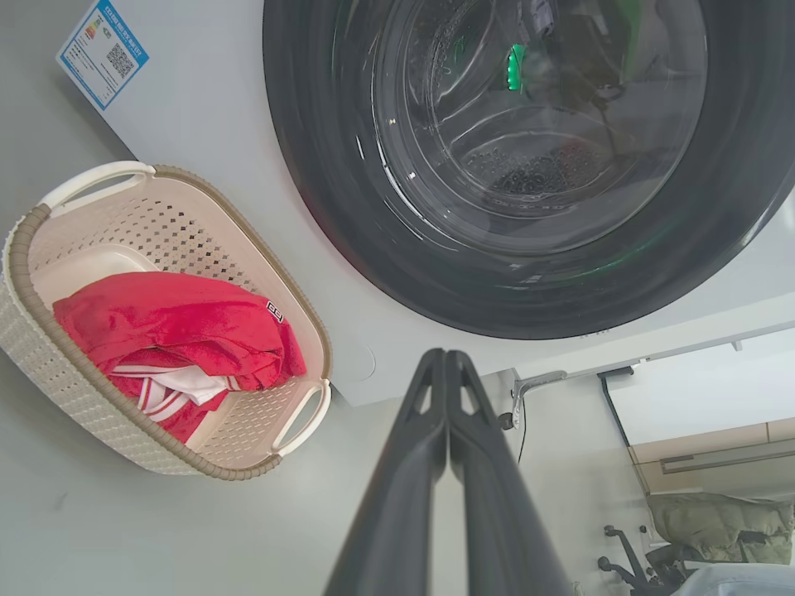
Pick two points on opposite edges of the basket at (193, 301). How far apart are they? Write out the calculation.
Physical size ≈ 22.7 cm
Edges: (70, 415), (261, 240)
Apparent size = √((261 - 70)² + (415 - 240)²) = 259 px
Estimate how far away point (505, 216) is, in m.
0.45
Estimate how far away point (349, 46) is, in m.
0.35
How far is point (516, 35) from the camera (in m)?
0.38
